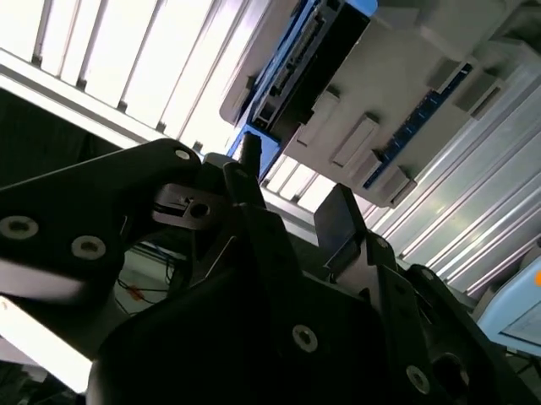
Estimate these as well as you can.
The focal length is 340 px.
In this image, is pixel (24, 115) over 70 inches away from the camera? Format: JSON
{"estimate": false}
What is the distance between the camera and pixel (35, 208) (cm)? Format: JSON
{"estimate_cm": 6.8}
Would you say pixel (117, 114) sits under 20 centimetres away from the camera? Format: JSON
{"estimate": false}
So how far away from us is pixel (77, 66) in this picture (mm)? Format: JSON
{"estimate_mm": 300}
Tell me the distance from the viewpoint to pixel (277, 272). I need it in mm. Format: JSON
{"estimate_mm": 76}
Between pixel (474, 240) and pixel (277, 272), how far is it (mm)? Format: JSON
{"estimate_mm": 403}
